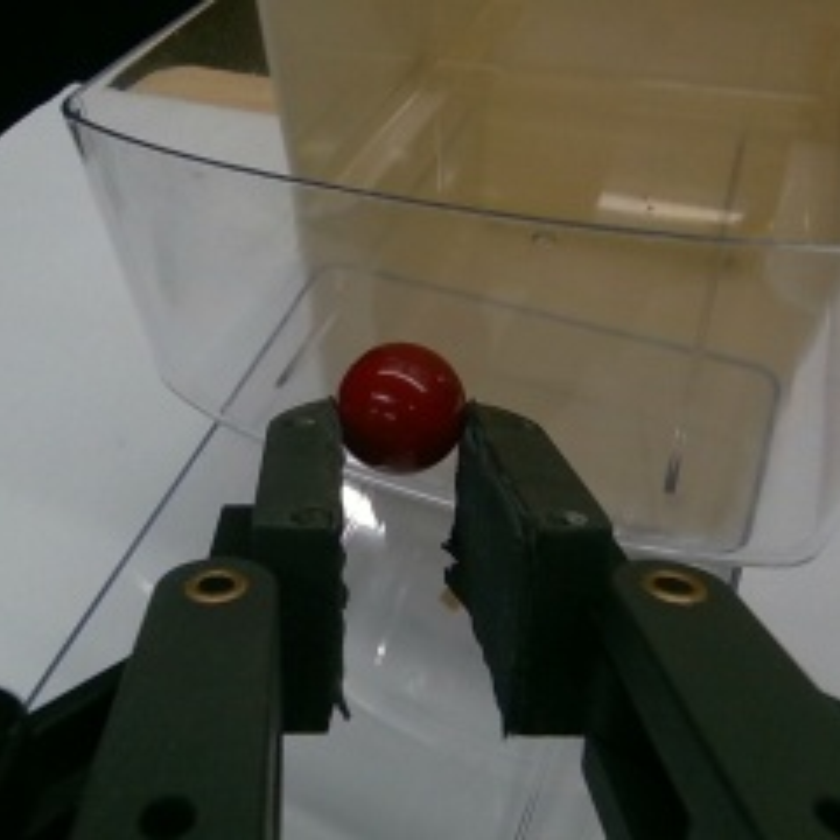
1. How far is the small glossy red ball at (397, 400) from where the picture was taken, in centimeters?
10.7
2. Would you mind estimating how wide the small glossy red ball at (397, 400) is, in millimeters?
18
